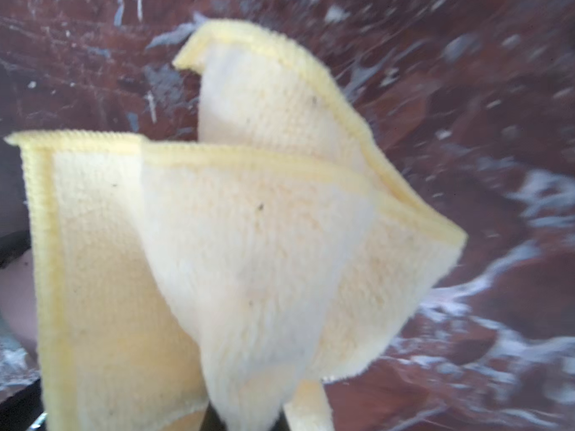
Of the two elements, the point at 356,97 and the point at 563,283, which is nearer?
the point at 356,97

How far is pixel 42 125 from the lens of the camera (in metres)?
0.123

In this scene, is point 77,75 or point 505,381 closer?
point 77,75

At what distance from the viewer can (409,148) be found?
14.0 cm

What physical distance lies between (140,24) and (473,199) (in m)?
0.169

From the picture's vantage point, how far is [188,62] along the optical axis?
0.117 m

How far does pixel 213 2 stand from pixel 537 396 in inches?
10.52

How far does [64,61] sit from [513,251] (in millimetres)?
232

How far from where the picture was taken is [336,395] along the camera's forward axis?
19.0 centimetres

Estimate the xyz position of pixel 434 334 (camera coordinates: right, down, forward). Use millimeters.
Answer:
(81, 63, 176)

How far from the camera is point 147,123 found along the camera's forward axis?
12.7cm

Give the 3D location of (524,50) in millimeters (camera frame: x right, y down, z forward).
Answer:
(93, -61, 130)

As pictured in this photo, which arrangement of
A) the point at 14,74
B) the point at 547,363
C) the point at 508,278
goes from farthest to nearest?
the point at 547,363 > the point at 508,278 > the point at 14,74

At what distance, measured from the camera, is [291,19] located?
11.8 cm

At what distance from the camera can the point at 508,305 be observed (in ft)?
0.563

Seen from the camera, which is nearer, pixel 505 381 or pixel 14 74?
pixel 14 74

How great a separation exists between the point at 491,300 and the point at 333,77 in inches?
5.45

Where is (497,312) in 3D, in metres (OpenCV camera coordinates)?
(0.111, 0.049, 0.173)

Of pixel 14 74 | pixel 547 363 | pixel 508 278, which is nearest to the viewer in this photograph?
pixel 14 74

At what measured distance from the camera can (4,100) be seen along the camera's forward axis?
11.8 cm

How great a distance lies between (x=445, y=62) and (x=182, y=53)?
0.360ft

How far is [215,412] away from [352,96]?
12.1cm

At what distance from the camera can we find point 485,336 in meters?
0.178
